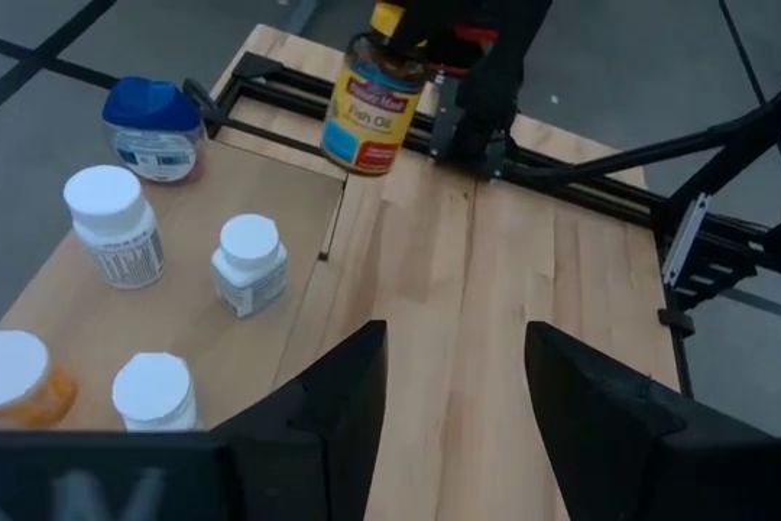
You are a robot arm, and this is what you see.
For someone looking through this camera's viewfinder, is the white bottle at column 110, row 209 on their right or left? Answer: Left.
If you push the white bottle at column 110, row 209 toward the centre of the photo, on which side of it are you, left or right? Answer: Left.
